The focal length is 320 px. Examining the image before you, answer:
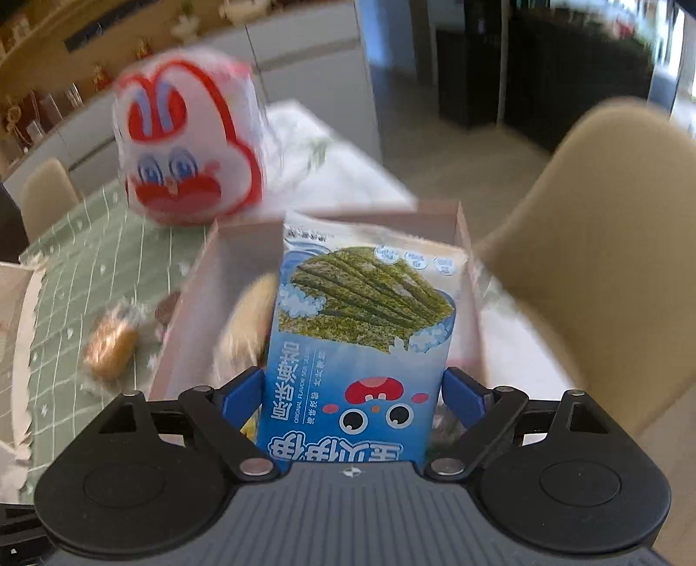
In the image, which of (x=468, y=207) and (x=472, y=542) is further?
(x=468, y=207)

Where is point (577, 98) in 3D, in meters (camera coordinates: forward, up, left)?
(1.198, 1.062, -1.224)

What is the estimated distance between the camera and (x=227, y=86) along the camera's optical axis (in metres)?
0.25

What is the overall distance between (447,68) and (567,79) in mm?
809

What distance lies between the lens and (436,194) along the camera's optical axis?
156.5cm

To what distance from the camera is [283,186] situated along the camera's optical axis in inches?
14.96

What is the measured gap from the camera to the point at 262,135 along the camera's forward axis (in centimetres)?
29.8

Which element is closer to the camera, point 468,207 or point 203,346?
point 203,346

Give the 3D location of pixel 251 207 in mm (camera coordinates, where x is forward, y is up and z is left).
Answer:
(360, 101, 117)

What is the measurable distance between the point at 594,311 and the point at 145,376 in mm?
598

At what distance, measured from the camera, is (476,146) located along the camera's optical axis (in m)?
1.79

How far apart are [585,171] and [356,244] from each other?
0.45m

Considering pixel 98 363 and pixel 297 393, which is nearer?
pixel 297 393

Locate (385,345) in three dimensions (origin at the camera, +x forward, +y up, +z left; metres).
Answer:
(0.131, -0.021, -0.014)

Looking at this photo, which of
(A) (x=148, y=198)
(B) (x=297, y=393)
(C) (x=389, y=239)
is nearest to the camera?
(B) (x=297, y=393)

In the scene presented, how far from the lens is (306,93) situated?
1.12m

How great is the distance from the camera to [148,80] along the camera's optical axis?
0.23 metres

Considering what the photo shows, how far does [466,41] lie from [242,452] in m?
2.16

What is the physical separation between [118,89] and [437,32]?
2103 mm

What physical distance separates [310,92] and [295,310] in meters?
1.29

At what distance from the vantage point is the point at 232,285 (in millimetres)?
275

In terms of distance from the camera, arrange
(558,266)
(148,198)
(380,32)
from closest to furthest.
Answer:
(148,198) → (558,266) → (380,32)

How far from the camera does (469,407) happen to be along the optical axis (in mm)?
97
